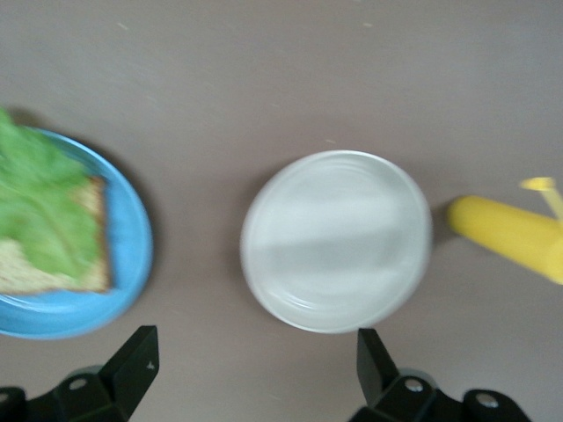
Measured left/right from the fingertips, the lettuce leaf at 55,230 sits 7 in to the left.
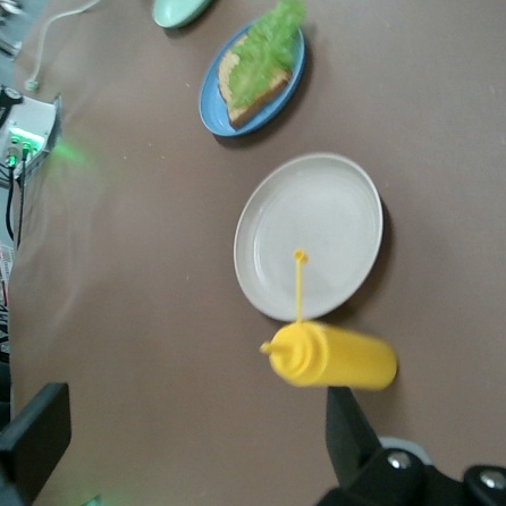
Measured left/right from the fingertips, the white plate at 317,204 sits 5 in to the right.
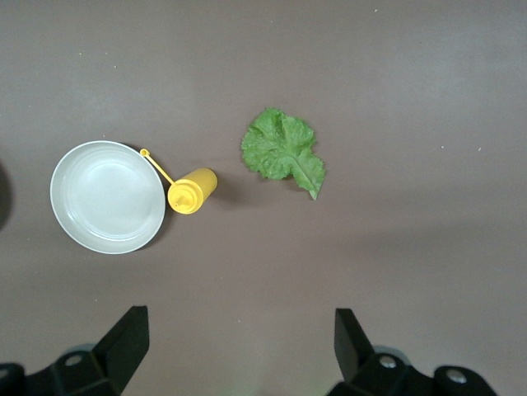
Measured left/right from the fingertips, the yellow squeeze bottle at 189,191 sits 3 in to the left.
